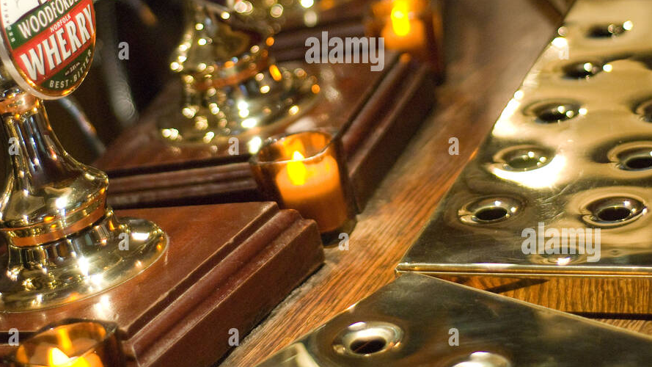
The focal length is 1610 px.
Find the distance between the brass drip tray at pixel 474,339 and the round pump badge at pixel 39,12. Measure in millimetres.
approx. 303 millimetres
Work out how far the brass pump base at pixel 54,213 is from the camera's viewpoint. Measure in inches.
approx. 37 inches
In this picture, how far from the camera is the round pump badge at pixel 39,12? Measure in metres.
approx. 0.91 metres
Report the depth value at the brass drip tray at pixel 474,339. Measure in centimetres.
approx. 85 centimetres
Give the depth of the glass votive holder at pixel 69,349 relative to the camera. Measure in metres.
approx. 0.86 metres
